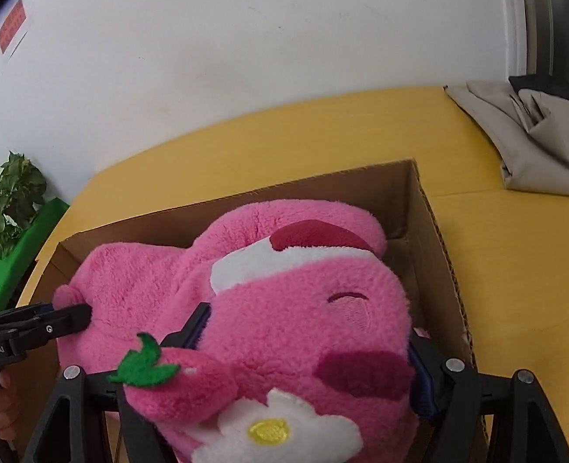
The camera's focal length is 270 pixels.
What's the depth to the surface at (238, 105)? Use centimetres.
54.6cm.
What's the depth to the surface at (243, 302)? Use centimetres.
8.6cm.
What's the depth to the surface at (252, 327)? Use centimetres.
7.8cm.
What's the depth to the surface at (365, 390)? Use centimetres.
6.4cm.
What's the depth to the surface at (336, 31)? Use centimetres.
39.8cm.
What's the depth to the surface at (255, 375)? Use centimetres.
6.6cm.
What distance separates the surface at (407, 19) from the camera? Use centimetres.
35.1cm.
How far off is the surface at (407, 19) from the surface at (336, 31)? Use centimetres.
14.5cm.
